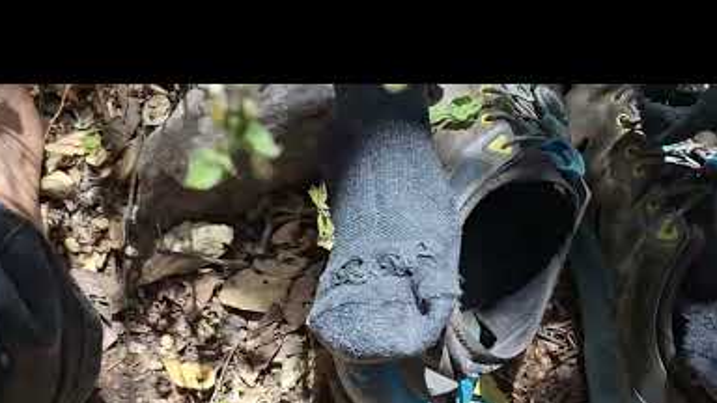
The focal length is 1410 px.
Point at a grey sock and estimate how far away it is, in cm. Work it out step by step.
Location: (387, 230)
Endpoints: (378, 84), (387, 359)
Apparent size = √((387 - 378)² + (359 - 84)²) = 275 px
True size ≈ 19.3 cm
Depth = focal length × true size / apparent size = 1410 × 19.3 / 275 = 99.0 cm
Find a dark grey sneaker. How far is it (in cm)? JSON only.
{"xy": [497, 249], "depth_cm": 107.1}
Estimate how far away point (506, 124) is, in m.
1.045
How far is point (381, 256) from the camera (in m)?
0.977
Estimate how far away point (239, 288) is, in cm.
108.3
